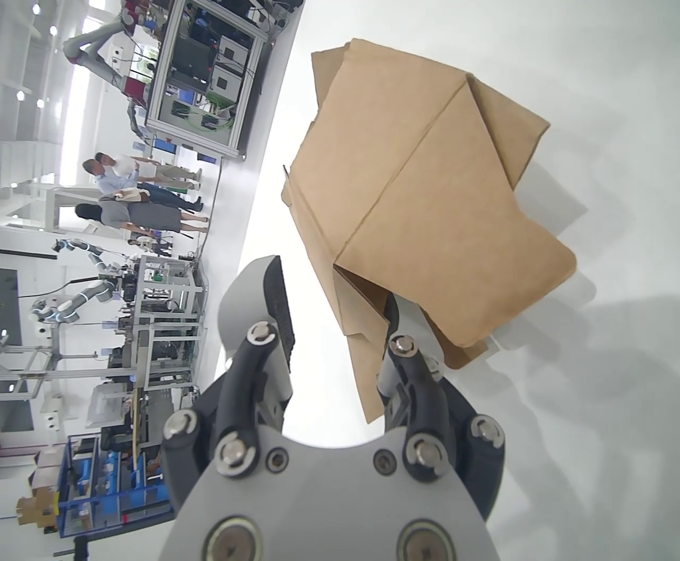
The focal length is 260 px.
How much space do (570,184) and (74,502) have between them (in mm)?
6083

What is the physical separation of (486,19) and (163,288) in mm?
3942

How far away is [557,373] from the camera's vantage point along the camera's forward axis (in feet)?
0.292

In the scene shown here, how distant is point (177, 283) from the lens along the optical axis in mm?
3563

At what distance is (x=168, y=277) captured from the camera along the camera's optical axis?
12.540 feet

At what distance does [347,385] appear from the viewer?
180mm

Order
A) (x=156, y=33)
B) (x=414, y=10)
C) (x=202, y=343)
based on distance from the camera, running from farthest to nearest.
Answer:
(x=202, y=343), (x=156, y=33), (x=414, y=10)

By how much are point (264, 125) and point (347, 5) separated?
247.7 centimetres

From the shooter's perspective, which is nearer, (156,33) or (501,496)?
(501,496)

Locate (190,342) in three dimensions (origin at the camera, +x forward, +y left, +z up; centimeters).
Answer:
(398.6, 224.8, -93.7)

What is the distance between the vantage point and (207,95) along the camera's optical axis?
7.852ft

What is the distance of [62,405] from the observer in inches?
166.93

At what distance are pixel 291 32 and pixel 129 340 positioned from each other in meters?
4.125

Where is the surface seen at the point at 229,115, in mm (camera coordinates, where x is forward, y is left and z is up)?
(2489, 1032, 1702)

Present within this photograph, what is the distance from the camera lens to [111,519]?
3493mm

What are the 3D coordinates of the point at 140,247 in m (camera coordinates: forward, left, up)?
(7.320, 5.666, 1.061)

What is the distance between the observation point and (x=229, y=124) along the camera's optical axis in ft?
8.285

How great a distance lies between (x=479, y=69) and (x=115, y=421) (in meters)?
4.362

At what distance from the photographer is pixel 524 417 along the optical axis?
0.313ft

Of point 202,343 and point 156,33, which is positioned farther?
point 202,343

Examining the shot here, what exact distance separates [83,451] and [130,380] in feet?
6.858

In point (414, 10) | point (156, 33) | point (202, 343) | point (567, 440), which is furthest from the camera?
point (202, 343)

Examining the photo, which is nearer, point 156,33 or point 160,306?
point 156,33
